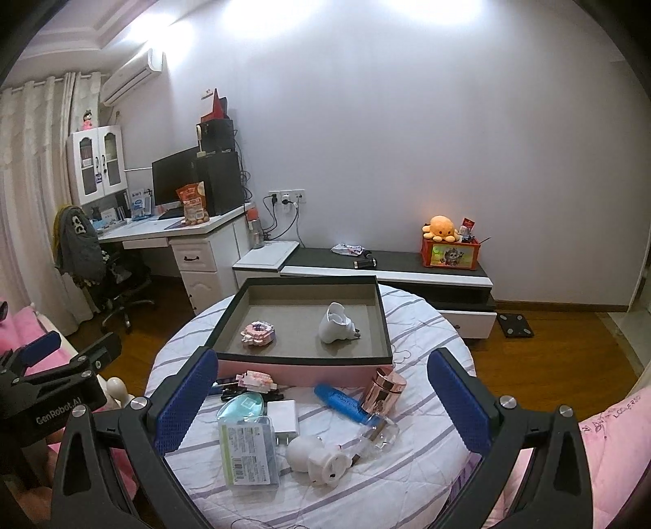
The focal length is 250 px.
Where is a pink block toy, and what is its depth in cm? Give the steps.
Location: (258, 333)
Endpoints: (240, 334), (275, 334)
Apparent span = 275 - 240 = 35 px
True span ~ 6.2 cm
Depth = focal length * true span / apparent span = 250 * 6.2 / 35 = 44.3 cm
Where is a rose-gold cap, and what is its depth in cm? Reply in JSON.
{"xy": [387, 390], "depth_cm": 27.4}
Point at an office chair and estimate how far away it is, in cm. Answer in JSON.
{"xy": [114, 285], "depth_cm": 143.3}
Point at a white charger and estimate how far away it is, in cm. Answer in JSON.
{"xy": [282, 417], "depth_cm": 27.9}
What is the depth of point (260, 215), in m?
1.640
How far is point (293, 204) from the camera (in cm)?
155.6
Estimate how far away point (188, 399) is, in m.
0.076
